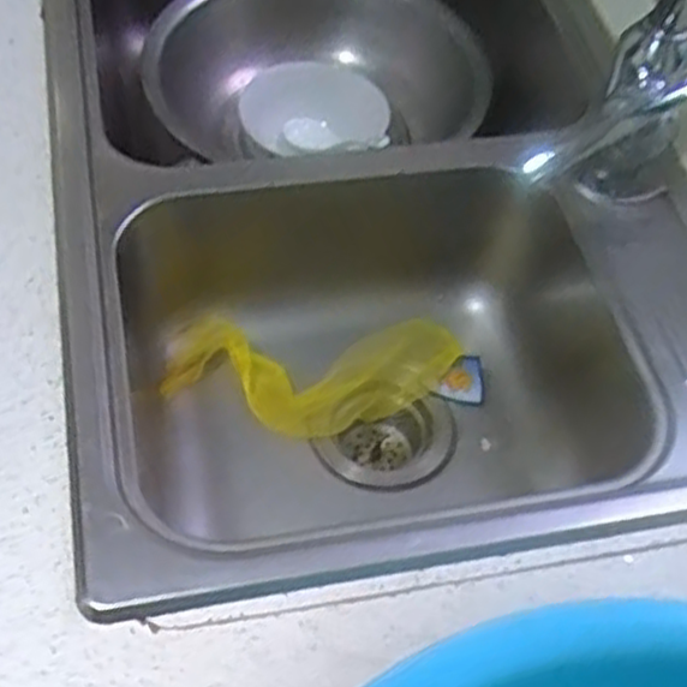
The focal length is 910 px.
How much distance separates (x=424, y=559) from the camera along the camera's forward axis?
47.1 cm

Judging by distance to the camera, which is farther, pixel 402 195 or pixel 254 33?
pixel 254 33

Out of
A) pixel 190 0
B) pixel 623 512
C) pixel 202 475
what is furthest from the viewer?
pixel 190 0

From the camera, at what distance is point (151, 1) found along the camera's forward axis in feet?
2.938

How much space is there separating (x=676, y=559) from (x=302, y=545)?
0.665 ft

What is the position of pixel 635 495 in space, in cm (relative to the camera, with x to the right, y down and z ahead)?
(16.3, 8.5, 50.3)

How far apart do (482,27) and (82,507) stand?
57.0 centimetres

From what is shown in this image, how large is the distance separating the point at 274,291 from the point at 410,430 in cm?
15.7

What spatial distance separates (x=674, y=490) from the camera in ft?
1.666

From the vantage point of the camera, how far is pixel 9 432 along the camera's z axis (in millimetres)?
503

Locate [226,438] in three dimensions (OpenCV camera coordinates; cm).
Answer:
(-8.7, 7.1, 66.9)

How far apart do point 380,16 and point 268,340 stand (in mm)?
358

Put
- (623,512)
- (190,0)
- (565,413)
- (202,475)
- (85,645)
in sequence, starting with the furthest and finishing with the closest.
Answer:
(190,0), (565,413), (202,475), (623,512), (85,645)

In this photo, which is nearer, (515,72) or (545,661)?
(545,661)

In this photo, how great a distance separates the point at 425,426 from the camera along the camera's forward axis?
0.695 m

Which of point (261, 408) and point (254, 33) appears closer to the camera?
point (261, 408)

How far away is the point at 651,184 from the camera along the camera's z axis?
0.638 m

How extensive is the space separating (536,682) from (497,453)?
1.107ft

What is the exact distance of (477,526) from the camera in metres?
0.487

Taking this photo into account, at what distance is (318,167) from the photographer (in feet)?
2.183

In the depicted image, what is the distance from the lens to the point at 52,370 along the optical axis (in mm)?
528

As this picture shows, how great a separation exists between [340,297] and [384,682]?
43.8 centimetres

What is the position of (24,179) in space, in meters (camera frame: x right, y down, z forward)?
(-0.208, -0.106, 0.605)
